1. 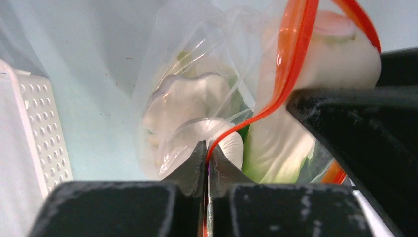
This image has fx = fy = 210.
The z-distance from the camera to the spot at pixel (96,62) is 0.27 m.
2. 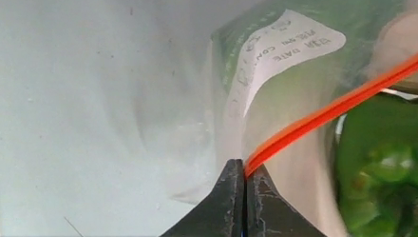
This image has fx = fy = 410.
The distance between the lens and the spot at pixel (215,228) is 0.09 m.
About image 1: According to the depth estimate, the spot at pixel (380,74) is 0.11 m from the camera.
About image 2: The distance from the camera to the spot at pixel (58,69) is 0.35 m.
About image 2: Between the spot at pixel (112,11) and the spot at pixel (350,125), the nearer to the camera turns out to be the spot at pixel (350,125).
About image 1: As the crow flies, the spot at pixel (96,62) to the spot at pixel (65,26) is 0.05 m.
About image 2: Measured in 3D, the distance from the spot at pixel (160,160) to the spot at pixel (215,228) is 0.29 m.
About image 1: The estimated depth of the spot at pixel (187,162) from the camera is 0.10 m.
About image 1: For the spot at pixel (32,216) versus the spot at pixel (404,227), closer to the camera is the spot at pixel (404,227).
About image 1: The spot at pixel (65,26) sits 0.26 m from the camera.
